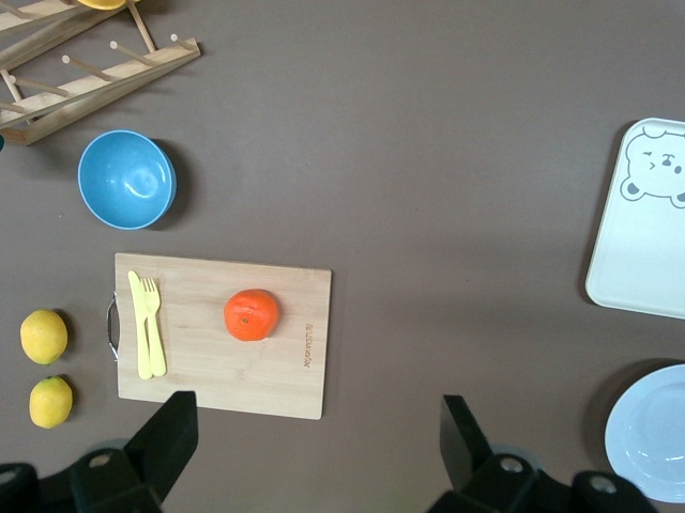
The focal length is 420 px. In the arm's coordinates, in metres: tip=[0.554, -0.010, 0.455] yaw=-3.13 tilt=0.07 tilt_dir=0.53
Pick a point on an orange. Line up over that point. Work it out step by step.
Orange: pixel (250, 312)
Spot straight below the gripper: (357, 265)
Offset right in the picture ≈ -0.145 m
Offset up in the picture ≈ -0.054 m
Picture right, in the arm's axes = (cos(yaw), sin(yaw)) = (cos(-3.13), sin(-3.13)) = (-1.000, -0.012)
Picture up, in the arm's axes = (-sin(yaw), cos(yaw)) = (0.012, -1.000)
Move = offset right * picture right + offset up * picture up = -0.145 * (-1.000, -0.012) + (-0.054) * (0.012, -1.000) = (0.144, 0.056) m
Goal = tip + move = (0.554, -0.010) + (0.144, 0.056) = (0.698, 0.046) m
Distance to move = sqrt(0.144^2 + 0.056^2) = 0.155 m
Lined up before the move (within 0.02 m)? 0.155 >= 0.02, so no
